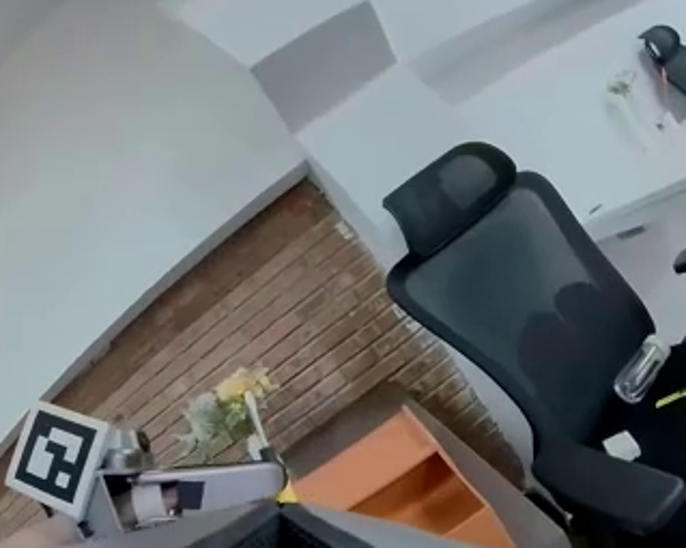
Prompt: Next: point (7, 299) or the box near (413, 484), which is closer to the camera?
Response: the box near (413, 484)

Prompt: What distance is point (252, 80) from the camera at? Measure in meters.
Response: about 0.796m

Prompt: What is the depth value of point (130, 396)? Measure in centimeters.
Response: about 91.0cm

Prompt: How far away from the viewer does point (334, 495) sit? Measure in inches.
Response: about 13.0in

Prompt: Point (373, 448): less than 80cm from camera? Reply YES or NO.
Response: YES

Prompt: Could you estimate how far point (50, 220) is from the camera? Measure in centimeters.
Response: about 88.3cm

